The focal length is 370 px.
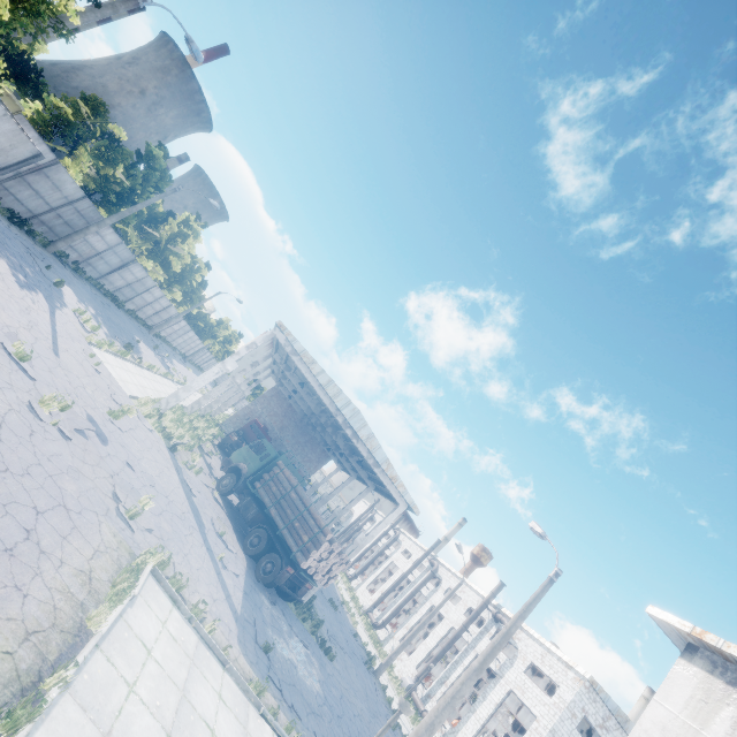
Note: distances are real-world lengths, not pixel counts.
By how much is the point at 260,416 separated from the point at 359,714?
1132 inches

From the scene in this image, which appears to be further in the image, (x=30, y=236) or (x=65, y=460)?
(x=30, y=236)

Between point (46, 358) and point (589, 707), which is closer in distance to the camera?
point (46, 358)

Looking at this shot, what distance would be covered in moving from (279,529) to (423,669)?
2603cm

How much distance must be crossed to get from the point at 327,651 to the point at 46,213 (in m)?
28.2

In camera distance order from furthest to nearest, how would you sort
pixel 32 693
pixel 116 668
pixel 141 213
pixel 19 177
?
pixel 141 213 > pixel 19 177 > pixel 116 668 > pixel 32 693

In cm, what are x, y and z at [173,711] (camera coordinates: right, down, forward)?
(-348, 612, 658)

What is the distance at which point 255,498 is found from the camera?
786 inches

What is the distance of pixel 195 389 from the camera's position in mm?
20250

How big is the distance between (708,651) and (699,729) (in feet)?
4.35

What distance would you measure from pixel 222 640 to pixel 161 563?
2818 mm

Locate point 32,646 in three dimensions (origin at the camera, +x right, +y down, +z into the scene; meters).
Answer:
(-4.60, 3.81, 5.05)

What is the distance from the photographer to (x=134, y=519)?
9.91 meters

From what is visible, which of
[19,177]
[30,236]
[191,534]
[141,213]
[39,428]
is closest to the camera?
[39,428]

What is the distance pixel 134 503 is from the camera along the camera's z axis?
34.6 feet

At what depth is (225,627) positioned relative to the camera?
10492 mm

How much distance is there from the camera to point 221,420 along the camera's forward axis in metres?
43.9

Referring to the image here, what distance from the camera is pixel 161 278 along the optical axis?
1706 inches

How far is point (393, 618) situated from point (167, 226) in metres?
49.4

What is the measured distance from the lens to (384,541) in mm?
60125

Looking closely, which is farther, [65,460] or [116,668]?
[65,460]

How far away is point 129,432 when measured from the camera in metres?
14.1

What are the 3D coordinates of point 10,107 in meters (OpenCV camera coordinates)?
(-15.23, -11.11, 15.70)
